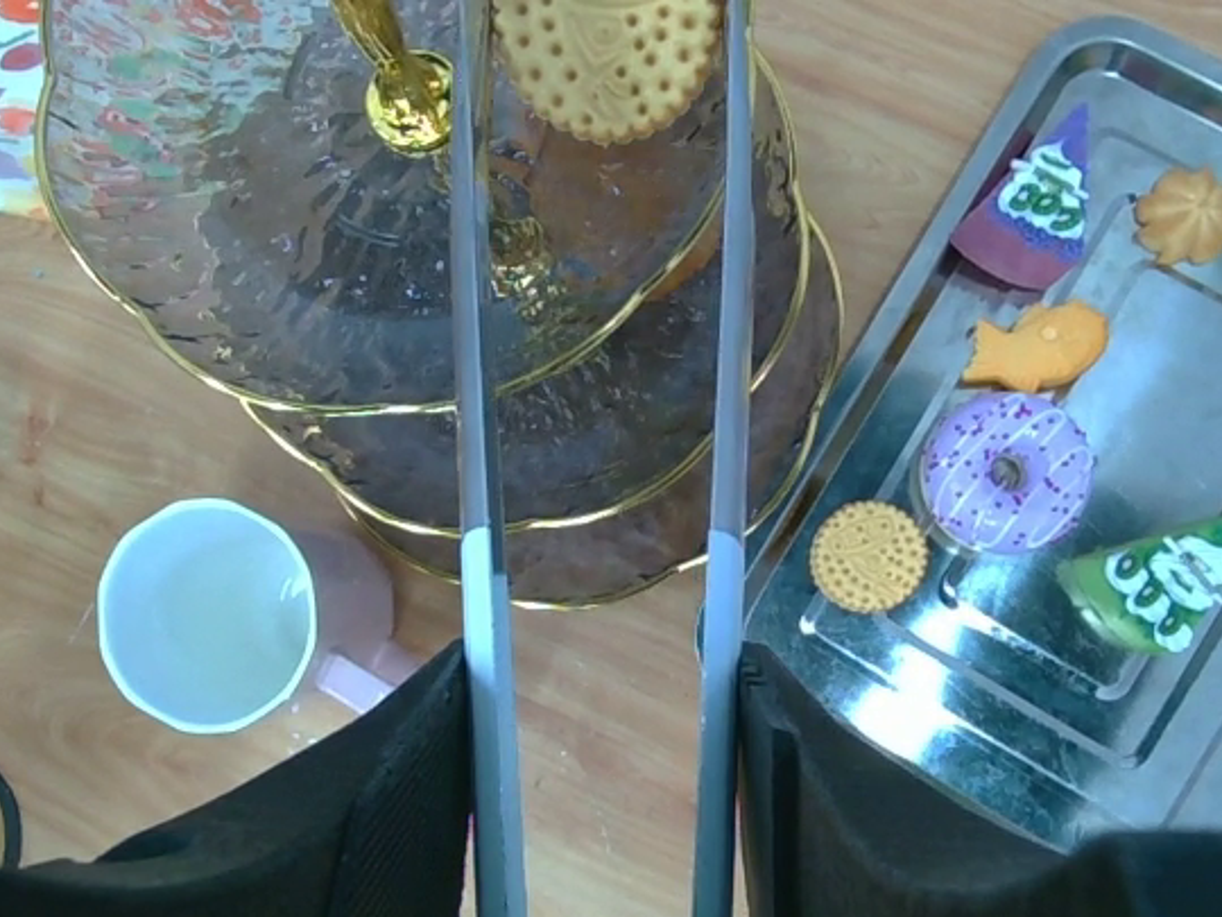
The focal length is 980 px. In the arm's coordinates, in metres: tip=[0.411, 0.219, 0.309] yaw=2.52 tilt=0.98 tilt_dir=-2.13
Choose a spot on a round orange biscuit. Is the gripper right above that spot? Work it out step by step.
Round orange biscuit: pixel (605, 57)
Spot straight below the gripper: (702, 651)
Offset right in the image: about -0.006 m
Offset up in the image: about 0.116 m
Image right, in the arm's axes = (cos(yaw), sin(yaw)) = (cos(2.52), sin(2.52)) = (-0.813, 0.582)
Image up, in the arm's axes = (-sin(yaw), cos(yaw)) = (-0.582, -0.813)
Move = offset right * image right + offset up * image up = -0.006 * (-0.813, 0.582) + 0.116 * (-0.582, -0.813) = (-0.063, -0.098) m
New position = tip + move = (0.411, 0.219) + (-0.063, -0.098) = (0.348, 0.121) m
Length of the move = sqrt((-0.063)^2 + (-0.098)^2) = 0.117 m
Lined up (within 0.02 m)? 0.117 >= 0.02, so no
